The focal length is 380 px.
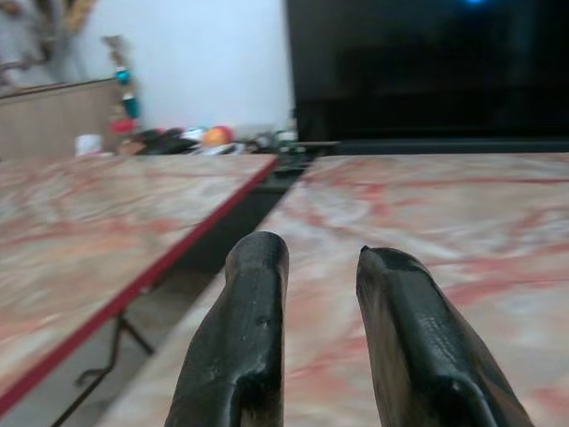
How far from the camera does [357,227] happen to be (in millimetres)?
476

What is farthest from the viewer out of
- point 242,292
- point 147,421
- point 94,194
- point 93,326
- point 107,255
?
point 94,194

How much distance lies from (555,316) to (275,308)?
1.058 ft

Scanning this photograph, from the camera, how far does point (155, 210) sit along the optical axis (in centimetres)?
62.5

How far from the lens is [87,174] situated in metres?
0.91

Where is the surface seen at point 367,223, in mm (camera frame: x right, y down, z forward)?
(107, 12, 484)

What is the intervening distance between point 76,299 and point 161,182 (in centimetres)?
41.2

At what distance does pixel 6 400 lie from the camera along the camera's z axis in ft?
0.98

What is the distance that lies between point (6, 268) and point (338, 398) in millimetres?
482

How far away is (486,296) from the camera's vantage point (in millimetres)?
329

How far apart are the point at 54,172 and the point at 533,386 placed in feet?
3.51

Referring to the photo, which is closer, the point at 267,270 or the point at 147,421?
the point at 267,270

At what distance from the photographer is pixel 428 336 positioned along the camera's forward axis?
6.2 cm

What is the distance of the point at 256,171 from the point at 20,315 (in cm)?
48.2

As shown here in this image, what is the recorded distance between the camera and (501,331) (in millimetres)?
290

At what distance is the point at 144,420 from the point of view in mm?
259

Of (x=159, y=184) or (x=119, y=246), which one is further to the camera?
(x=159, y=184)

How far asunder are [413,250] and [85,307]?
358 millimetres

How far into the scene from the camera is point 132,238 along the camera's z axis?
53.5 centimetres

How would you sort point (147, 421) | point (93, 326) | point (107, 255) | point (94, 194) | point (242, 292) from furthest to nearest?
point (94, 194) → point (107, 255) → point (93, 326) → point (147, 421) → point (242, 292)

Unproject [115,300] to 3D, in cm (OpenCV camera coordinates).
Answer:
(-18.1, 9.3, 39.9)

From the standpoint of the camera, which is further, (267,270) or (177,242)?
(177,242)

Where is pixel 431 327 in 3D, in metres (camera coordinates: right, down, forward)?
(0.025, 0.019, 0.063)
